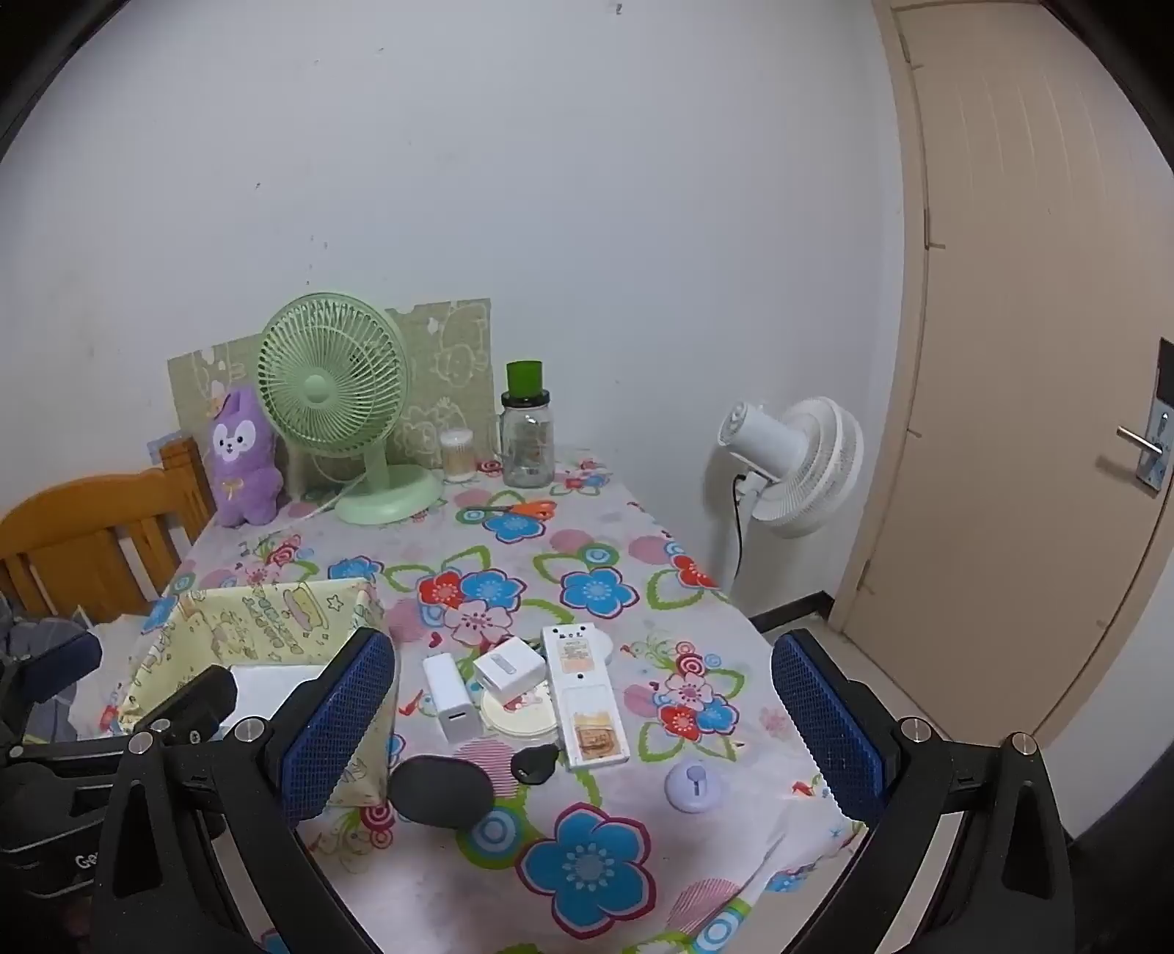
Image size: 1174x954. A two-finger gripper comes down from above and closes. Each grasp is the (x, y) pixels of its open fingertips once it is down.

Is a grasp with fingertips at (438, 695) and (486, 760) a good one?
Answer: No

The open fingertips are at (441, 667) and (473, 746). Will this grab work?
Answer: Yes

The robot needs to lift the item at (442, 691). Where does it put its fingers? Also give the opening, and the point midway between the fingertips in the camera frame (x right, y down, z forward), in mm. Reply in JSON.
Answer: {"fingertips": [[423, 713], [481, 696]], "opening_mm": 48, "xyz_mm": [-102, 157, 317]}

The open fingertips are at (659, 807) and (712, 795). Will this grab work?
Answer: No

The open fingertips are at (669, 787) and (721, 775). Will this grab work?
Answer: Yes

